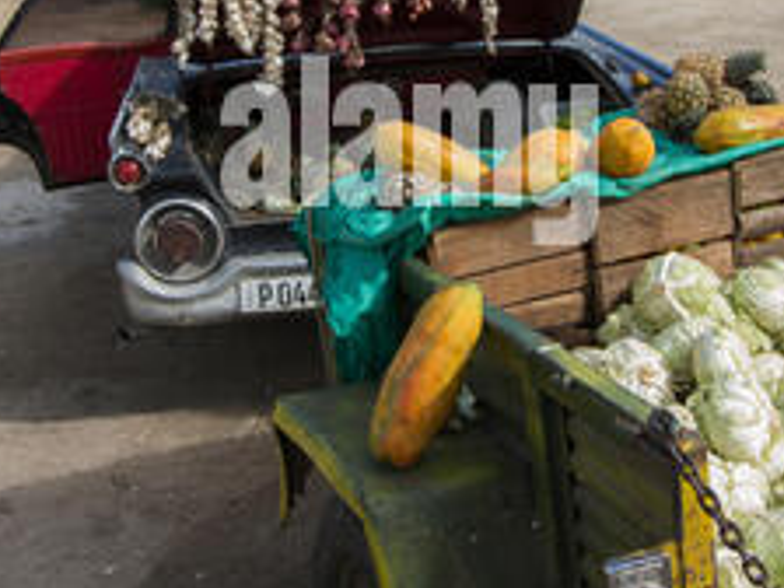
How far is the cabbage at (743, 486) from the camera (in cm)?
252.1
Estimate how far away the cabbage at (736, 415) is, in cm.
265.4
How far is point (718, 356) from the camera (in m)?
2.863
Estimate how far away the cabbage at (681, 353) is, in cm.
301.4
